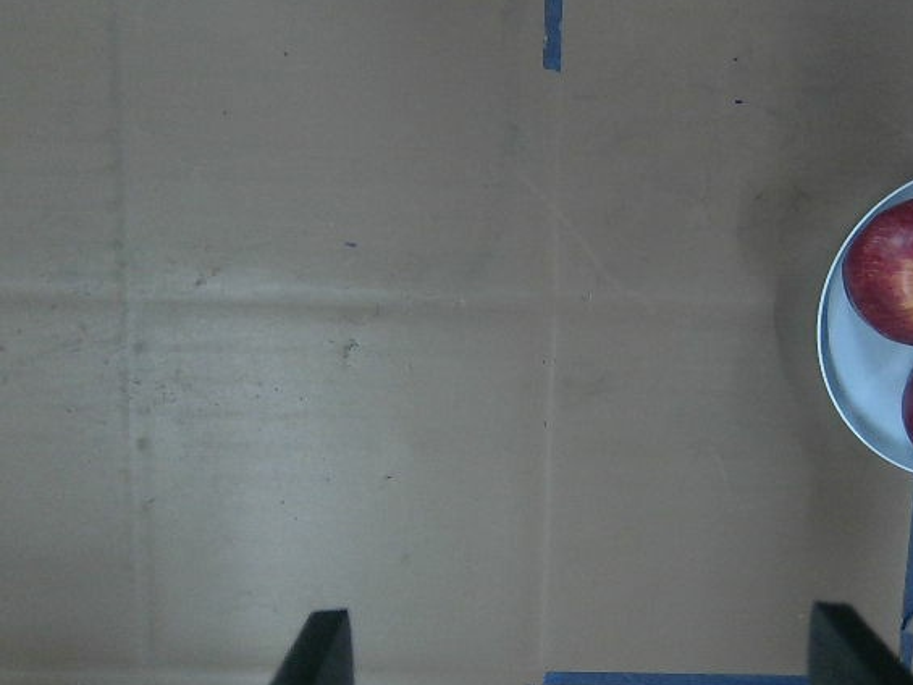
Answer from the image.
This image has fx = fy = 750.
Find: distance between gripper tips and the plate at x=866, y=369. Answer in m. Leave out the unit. 0.346
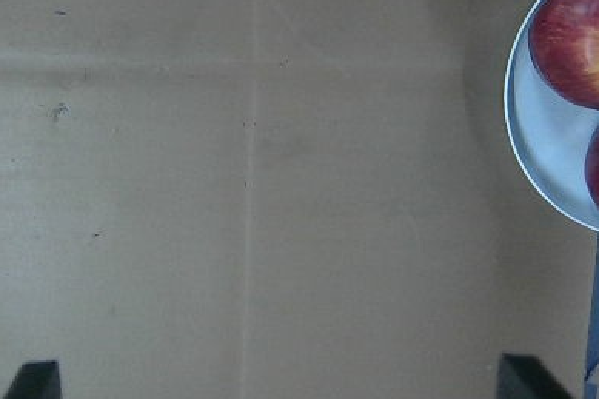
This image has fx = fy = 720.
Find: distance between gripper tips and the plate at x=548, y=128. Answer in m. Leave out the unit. 0.345
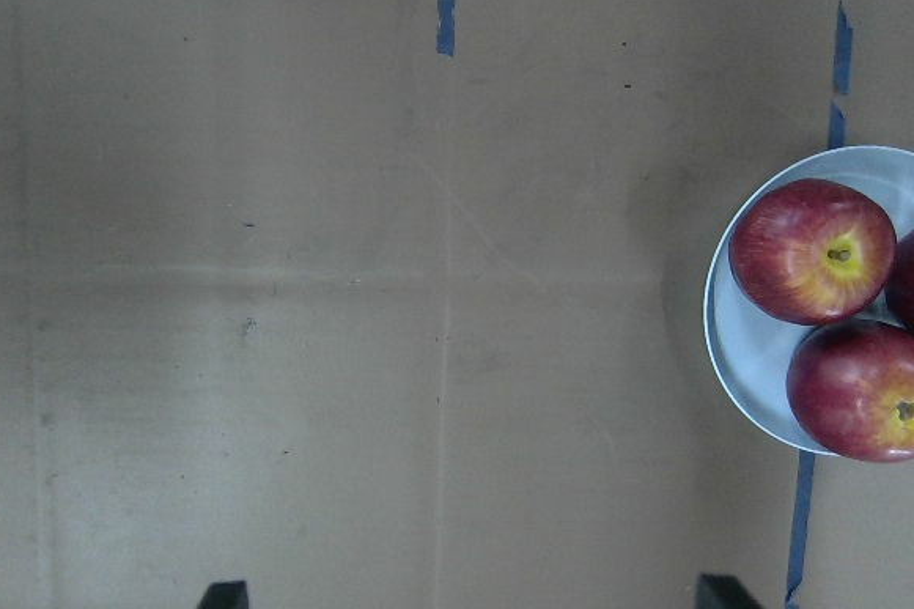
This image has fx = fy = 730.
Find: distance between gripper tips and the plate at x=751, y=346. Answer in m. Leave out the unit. 0.345
